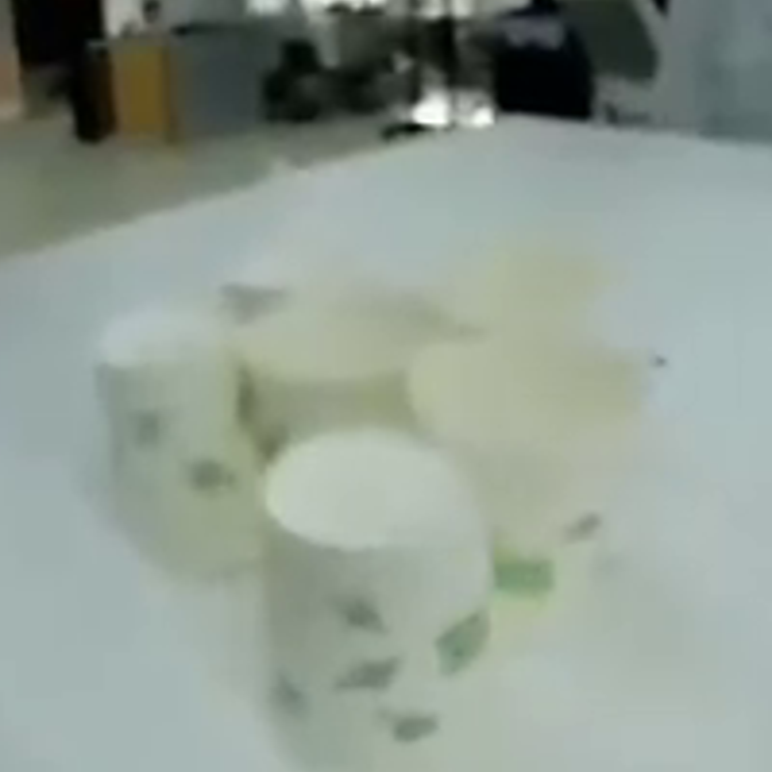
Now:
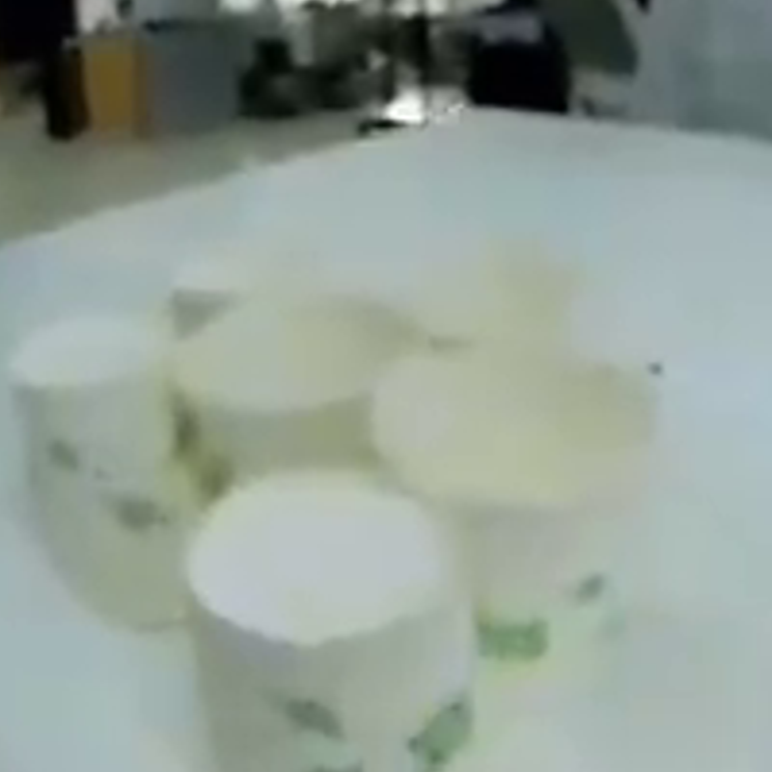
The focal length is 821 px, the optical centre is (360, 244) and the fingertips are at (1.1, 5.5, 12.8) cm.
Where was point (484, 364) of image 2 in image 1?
[506, 351]
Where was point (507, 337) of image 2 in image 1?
[529, 329]
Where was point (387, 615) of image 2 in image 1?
[424, 538]
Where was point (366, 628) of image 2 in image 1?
[407, 543]
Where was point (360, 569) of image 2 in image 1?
[402, 500]
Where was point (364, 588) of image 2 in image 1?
[405, 514]
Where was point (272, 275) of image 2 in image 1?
[316, 273]
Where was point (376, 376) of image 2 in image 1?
[411, 357]
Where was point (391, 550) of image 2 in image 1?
[427, 490]
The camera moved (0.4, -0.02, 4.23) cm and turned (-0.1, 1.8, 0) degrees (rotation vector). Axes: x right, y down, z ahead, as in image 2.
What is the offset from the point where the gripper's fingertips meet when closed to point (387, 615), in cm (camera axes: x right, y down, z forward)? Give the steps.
Same point in image 1: (424, 538)
Lens distortion: too large to triangulate
Depth ≈ 13.3 cm
Right of the camera ≈ 0.5 cm
Down from the camera ≈ 6.5 cm
Offset = (right, down, depth) - fingertips = (0.5, 6.5, 13.3) - (1.1, 5.5, 12.8) = (-0.6, 1.0, 0.5) cm
Between the fingers? maybe
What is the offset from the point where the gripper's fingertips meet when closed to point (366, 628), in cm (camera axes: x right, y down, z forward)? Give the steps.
Same point in image 1: (407, 543)
Lens distortion: too large to triangulate
Depth ≈ 13.0 cm
Right of the camera ≈ 0.1 cm
Down from the camera ≈ 6.6 cm
Offset = (right, down, depth) - fingertips = (0.1, 6.6, 13.0) - (1.1, 5.5, 12.8) = (-1.0, 1.1, 0.2) cm
Between the fingers? maybe
